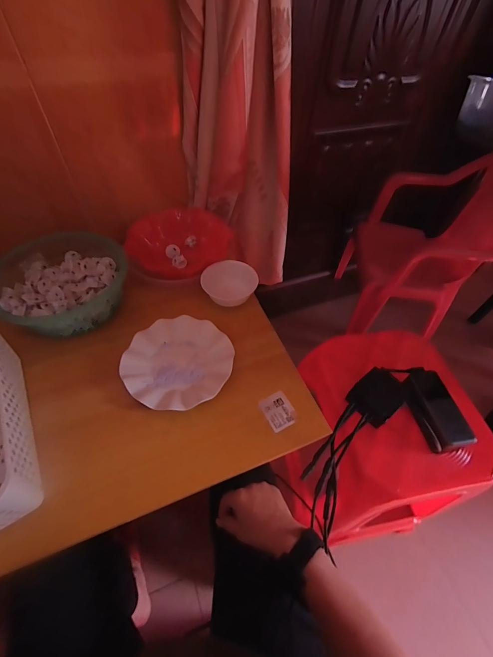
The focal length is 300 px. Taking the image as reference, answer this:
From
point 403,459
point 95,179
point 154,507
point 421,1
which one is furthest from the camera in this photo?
point 421,1

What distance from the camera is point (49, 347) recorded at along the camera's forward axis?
565mm

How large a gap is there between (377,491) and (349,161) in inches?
40.67

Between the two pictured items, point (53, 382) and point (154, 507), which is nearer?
point (154, 507)

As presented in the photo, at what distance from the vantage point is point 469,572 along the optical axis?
2.633 ft

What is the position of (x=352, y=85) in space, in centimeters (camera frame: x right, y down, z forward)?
(29.8, -68.4, 84.1)

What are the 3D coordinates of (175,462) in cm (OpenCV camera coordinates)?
(-10.5, 19.8, 44.1)

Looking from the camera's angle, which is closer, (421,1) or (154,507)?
(154,507)

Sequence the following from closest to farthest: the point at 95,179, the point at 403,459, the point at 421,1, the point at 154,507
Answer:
the point at 154,507, the point at 403,459, the point at 95,179, the point at 421,1

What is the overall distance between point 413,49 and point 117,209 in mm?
924

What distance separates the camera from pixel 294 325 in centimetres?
124.4

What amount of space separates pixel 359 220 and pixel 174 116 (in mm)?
887

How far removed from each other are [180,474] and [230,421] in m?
0.10

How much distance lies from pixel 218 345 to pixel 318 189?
818 mm

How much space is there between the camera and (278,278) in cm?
87.1

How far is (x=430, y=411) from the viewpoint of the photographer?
503 millimetres

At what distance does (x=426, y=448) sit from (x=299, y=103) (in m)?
0.90

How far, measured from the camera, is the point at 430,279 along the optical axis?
40.63 inches

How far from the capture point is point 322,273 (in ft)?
4.65

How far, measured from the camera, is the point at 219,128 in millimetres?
569

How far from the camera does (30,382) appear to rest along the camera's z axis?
519 mm

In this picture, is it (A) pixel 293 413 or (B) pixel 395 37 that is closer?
(A) pixel 293 413

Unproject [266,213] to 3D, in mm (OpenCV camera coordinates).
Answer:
(52, -298, 776)
